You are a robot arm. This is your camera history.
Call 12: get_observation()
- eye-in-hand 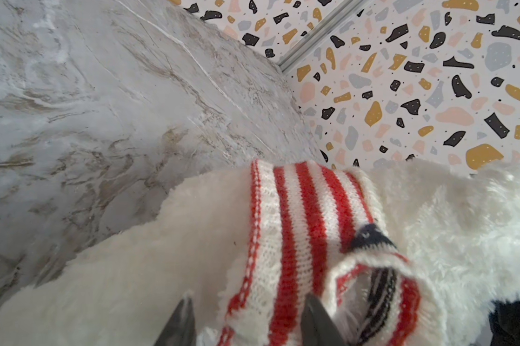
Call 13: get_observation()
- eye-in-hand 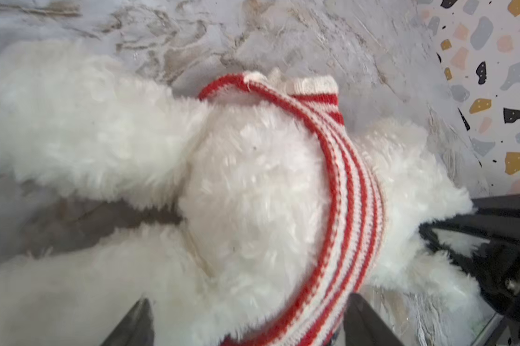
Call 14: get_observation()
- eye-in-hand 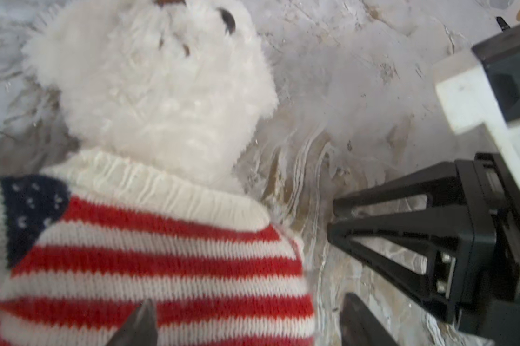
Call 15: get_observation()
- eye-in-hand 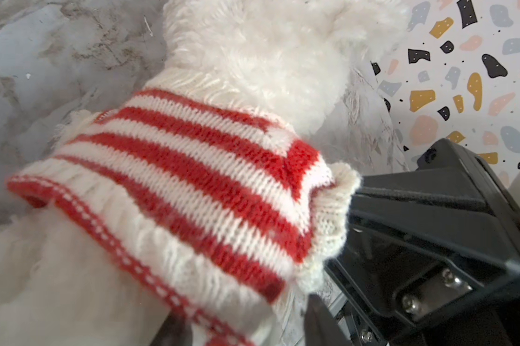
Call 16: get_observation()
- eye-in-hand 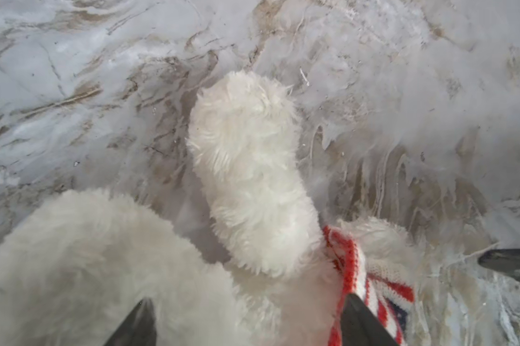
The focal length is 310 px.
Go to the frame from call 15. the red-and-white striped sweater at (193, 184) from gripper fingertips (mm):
41
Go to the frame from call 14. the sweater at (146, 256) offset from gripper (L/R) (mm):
39 left
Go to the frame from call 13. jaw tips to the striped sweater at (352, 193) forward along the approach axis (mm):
65
